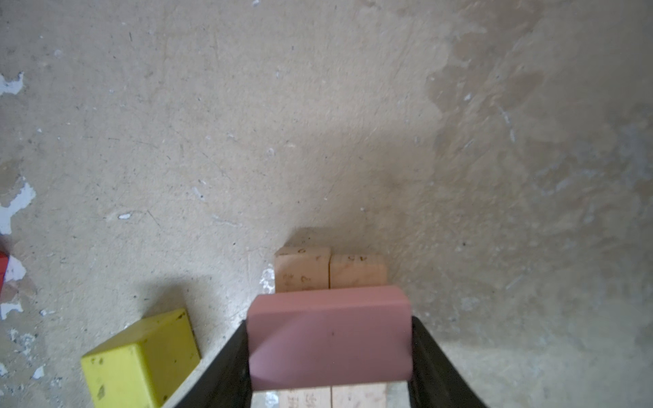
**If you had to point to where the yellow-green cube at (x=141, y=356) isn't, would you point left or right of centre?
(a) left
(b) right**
(b) right

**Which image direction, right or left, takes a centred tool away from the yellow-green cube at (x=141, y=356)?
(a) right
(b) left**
(a) right

